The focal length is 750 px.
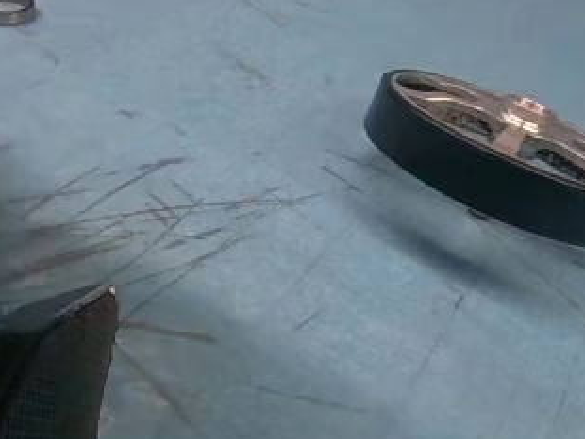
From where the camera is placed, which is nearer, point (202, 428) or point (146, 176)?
point (202, 428)

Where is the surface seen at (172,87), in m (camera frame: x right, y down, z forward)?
(-0.039, -0.043, 0.242)

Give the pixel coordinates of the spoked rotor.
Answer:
(512,153)

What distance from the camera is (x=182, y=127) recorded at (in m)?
0.23

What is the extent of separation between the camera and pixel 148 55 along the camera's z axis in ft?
0.83

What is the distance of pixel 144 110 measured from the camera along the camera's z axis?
0.23 meters

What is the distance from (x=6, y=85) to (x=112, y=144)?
0.04 metres

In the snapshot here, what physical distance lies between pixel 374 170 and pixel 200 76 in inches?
2.68

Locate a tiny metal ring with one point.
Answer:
(4, 6)

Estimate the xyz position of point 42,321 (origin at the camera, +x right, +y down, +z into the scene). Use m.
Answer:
(-0.028, 0.011, 0.082)

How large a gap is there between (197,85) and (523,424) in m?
0.15

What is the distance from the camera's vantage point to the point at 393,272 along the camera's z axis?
198 millimetres

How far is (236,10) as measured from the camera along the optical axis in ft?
0.95

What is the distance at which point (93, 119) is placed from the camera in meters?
0.22

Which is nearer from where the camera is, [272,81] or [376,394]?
[376,394]

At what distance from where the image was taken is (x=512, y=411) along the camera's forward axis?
6.73 inches

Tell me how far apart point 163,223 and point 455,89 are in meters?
0.10

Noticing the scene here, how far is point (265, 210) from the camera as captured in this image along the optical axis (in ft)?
0.68

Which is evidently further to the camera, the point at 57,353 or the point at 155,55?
the point at 155,55
